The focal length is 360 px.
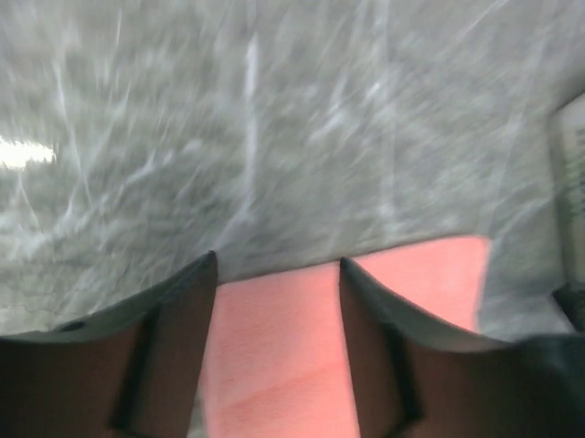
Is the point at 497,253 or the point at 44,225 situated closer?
the point at 44,225

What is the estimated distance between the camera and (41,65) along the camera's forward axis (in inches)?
5.91

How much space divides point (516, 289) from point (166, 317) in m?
0.393

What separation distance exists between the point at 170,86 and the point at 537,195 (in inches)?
14.95

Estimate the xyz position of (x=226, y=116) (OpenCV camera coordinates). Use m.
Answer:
(-0.035, -0.057, 0.194)

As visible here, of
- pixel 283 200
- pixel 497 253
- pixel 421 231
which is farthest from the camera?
pixel 497 253

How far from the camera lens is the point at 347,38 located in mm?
229

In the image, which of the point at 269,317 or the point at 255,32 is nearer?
the point at 255,32

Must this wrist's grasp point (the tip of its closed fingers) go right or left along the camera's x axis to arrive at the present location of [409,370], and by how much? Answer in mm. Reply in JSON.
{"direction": "right", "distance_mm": 25}

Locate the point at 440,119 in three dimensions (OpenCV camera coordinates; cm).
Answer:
(11.8, -8.1, 28.3)

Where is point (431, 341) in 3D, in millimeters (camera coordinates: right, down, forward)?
(25, 22, 64)

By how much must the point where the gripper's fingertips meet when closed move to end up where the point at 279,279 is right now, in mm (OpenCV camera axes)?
(-2, 18, 72)

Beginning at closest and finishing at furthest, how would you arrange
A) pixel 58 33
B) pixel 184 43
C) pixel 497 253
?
pixel 58 33 → pixel 184 43 → pixel 497 253

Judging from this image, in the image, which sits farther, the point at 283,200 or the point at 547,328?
the point at 547,328

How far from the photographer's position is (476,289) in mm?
333

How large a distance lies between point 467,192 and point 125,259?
276 mm

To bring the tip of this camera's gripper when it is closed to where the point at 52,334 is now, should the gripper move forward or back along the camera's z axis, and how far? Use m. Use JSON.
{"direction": "back", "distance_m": 0.081}

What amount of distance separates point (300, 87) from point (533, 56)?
273mm

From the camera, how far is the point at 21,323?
15.6 cm

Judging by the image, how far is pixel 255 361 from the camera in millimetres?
219

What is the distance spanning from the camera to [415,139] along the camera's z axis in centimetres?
27.0

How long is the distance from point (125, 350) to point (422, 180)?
0.257 meters

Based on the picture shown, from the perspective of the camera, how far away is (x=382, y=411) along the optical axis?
0.076 meters

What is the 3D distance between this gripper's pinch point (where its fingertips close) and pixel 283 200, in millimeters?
75

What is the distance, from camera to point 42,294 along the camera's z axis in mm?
159

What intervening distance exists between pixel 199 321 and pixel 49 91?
0.394 feet

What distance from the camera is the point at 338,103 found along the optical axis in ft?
0.756
